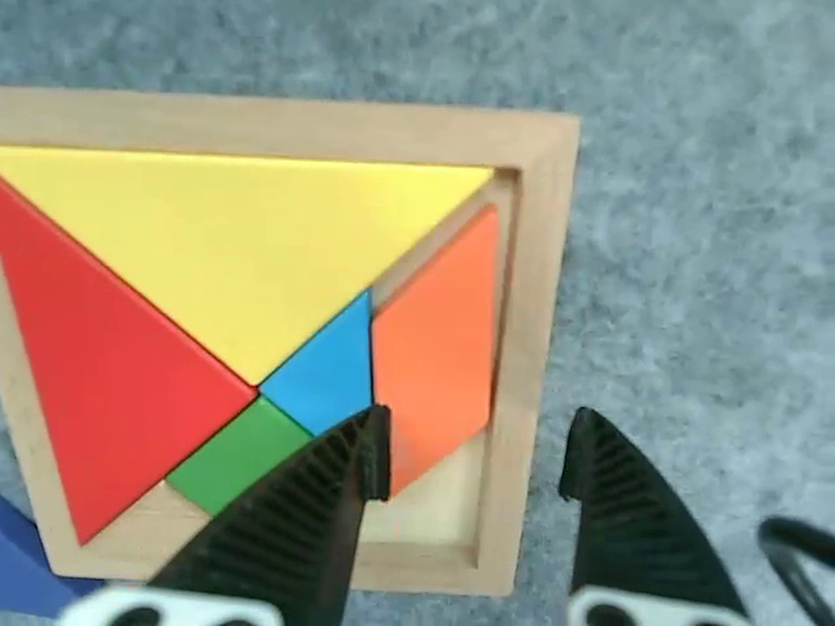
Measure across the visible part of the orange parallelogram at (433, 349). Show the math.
Real size: about 2.6 cm
Endpoints: (372, 346), (492, 353)
Size in pixels = sqrt((492 - 372)^2 + (353 - 346)^2) = 120 px
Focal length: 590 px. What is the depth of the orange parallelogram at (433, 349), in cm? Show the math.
Depth = focal length * real size / size in pixels = 590 * 2.6 / 120 = 12.8 cm
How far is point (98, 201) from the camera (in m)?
0.113
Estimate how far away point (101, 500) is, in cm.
14.5
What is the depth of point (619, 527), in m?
0.089
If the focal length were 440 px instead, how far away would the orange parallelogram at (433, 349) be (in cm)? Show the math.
Depth = focal length * real size / size in pixels = 440 * 2.6 / 120 = 9.5 cm
